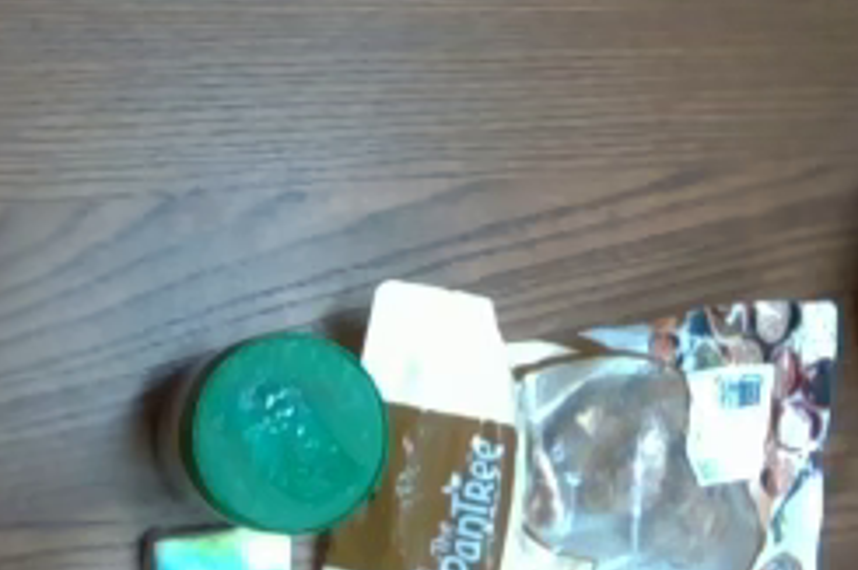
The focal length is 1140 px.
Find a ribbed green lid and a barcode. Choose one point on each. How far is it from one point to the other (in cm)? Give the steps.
Ribbed green lid: pixel (281, 417), depth ≈ 36.9 cm
Barcode: pixel (740, 386), depth ≈ 48.0 cm
Offset in the image plane ≈ 19.6 cm
Depth offset = 48.0 - 36.9 = 11.1 cm
Straight-line distance = sqrt(offset in the image plane^2 + depth offset^2) = sqrt(19.6^2 + 11.1^2) = 22.5 cm
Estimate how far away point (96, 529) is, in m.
0.438
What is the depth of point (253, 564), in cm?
42.0
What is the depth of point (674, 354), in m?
0.487
